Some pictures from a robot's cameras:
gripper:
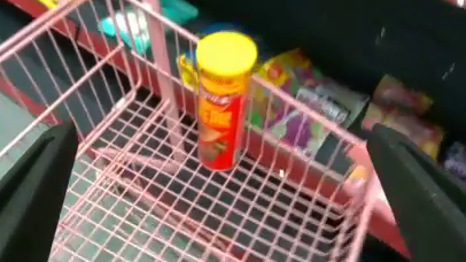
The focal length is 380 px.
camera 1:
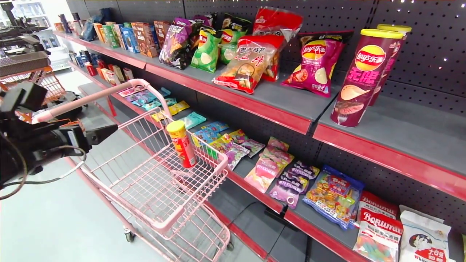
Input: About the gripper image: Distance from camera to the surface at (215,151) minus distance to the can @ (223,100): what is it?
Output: 8.5 cm behind.
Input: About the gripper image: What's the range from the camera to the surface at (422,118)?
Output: The camera is 86.4 cm from the surface at (422,118).
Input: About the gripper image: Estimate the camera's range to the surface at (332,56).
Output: 88.1 cm from the camera.
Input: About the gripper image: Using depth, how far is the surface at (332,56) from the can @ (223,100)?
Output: Approximately 50.1 cm.
